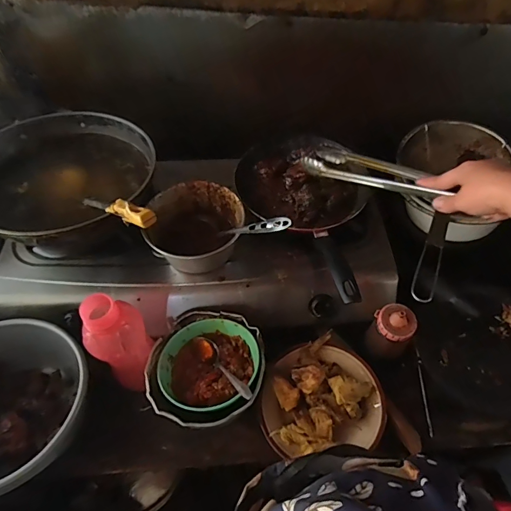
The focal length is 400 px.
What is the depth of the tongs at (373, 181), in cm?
62.9
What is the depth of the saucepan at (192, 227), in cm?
70.8
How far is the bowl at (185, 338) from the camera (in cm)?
63.5
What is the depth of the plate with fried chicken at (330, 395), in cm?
64.6
